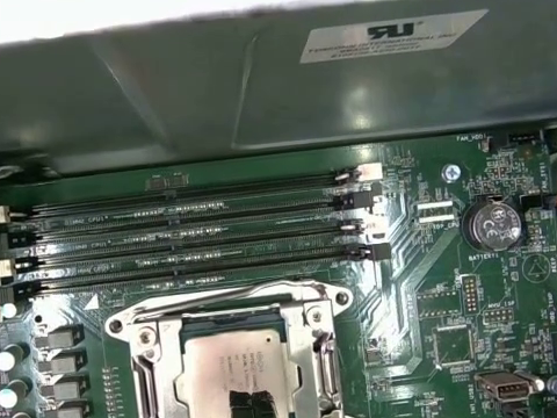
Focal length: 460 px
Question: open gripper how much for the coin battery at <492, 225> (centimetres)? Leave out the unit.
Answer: 2.4

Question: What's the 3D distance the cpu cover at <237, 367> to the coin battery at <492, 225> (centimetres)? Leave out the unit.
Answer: 11.9

